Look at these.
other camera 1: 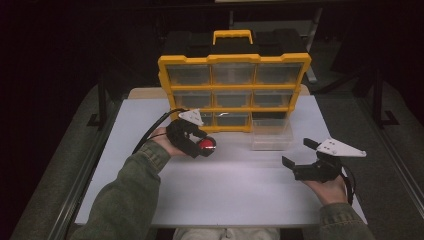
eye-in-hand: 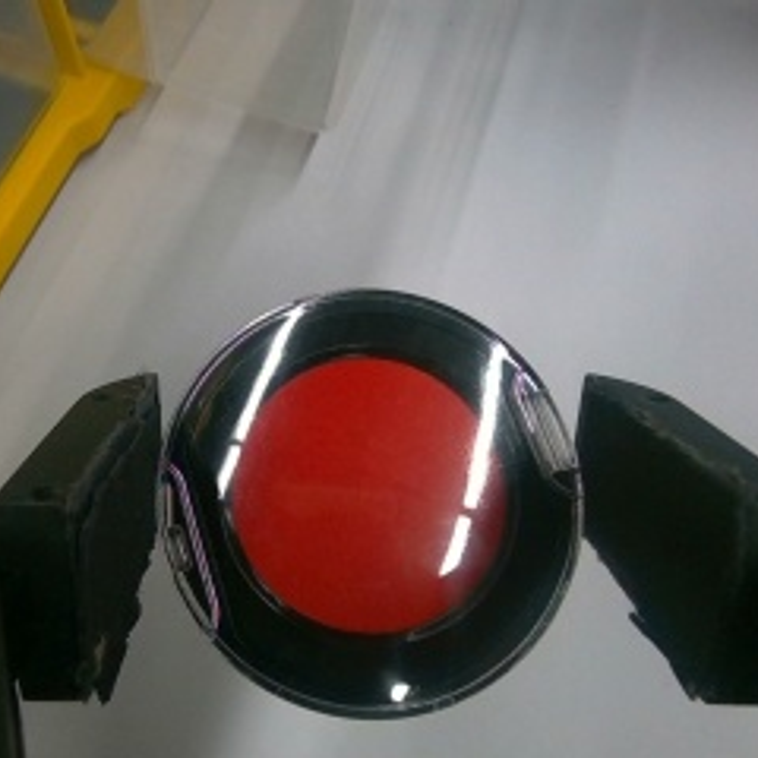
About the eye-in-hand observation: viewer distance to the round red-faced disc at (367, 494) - 83 mm.
